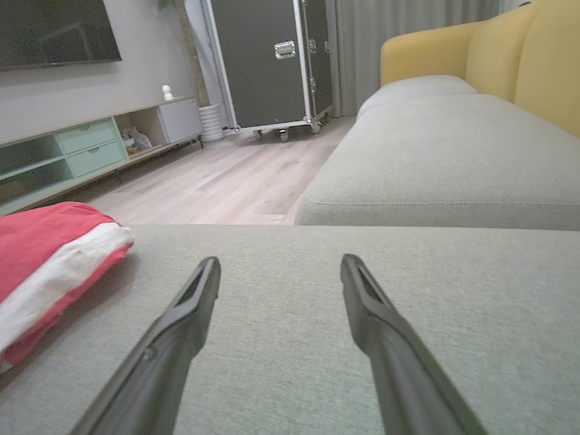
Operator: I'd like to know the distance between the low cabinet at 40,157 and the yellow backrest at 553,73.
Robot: ~259.5 centimeters.
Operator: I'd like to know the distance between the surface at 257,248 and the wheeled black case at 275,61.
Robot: ~242.7 centimeters.
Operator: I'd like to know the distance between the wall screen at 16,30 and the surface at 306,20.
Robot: ~191.5 centimeters.
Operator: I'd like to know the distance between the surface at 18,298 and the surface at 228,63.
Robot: ~268.1 centimeters.
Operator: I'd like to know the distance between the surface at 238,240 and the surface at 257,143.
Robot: ~258.5 centimeters.
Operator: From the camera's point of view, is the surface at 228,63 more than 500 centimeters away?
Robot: No.
